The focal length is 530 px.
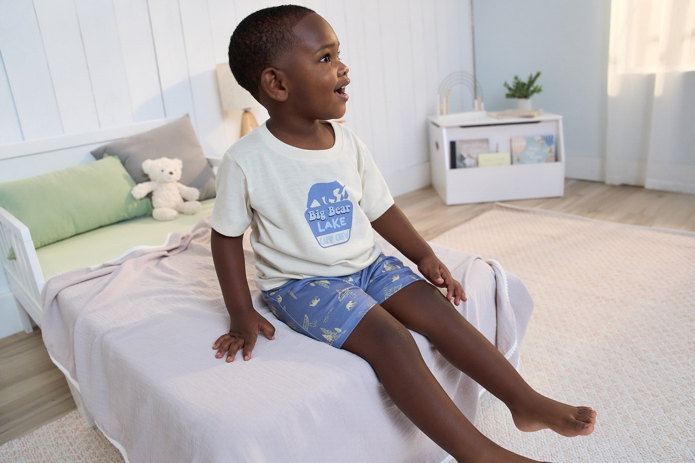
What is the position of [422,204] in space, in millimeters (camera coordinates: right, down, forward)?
(418, -148, 2959)

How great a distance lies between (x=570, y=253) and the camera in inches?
82.2

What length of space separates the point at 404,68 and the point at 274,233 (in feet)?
7.79

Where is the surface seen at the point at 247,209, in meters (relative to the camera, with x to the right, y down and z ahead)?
(-0.19, -0.04, 1.03)

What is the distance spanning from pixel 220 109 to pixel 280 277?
5.20ft

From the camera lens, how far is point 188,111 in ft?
7.64

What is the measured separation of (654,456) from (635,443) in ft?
0.15

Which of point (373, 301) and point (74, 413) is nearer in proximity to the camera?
point (373, 301)

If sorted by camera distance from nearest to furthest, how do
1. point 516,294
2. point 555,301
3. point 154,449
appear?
point 154,449 < point 516,294 < point 555,301

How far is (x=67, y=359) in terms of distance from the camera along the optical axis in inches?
51.3

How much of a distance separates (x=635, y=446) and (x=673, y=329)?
21.5 inches

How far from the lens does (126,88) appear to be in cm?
212

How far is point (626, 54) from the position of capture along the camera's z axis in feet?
8.95

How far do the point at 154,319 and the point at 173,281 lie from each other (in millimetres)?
225

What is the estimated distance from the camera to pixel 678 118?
2590 mm

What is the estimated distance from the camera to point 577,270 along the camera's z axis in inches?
76.2

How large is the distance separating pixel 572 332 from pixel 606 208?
123 cm

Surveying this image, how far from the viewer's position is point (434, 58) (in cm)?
330

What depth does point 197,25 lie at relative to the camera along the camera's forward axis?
2.29 m

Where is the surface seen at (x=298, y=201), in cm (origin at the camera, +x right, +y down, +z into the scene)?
(-9, -6, 102)

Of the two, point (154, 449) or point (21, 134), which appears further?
point (21, 134)

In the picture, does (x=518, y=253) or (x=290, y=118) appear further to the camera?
(x=518, y=253)

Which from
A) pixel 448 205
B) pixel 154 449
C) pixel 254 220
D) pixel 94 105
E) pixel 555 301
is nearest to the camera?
pixel 154 449
